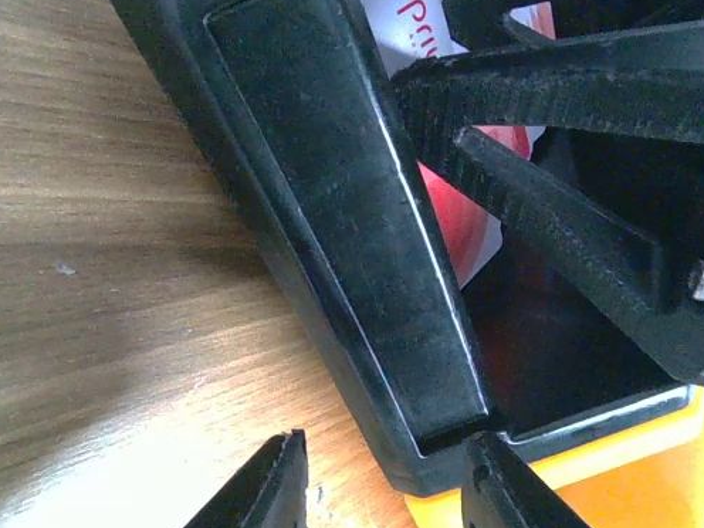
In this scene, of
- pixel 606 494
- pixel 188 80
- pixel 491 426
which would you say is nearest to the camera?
pixel 188 80

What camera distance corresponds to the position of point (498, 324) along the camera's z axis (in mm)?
143

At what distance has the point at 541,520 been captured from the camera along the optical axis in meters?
0.062

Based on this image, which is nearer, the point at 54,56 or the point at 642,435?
the point at 54,56

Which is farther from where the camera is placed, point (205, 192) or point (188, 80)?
point (205, 192)

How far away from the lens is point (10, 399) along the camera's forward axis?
0.279ft

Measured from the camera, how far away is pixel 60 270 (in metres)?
0.090

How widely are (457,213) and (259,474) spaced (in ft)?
0.300

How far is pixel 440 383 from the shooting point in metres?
0.107

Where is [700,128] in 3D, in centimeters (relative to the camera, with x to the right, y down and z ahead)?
(4.8, -1.9, 7.3)

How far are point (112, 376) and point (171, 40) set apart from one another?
0.058 m

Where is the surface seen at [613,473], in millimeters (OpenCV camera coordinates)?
(108, 86, 223)

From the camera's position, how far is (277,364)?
12.8 centimetres

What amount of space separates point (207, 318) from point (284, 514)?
4.4cm

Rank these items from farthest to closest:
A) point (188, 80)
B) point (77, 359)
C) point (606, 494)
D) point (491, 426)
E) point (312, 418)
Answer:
point (606, 494) > point (312, 418) > point (491, 426) > point (77, 359) > point (188, 80)

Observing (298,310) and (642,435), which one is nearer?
(298,310)

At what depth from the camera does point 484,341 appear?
0.140 metres

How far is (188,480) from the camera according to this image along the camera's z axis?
4.37 inches

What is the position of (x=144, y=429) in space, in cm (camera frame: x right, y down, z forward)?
(-3.8, 3.0, 10.3)

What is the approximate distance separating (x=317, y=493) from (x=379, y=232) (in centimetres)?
8.5

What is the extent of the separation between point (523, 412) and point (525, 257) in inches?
2.14

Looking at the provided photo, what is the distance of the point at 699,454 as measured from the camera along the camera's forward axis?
0.707 ft
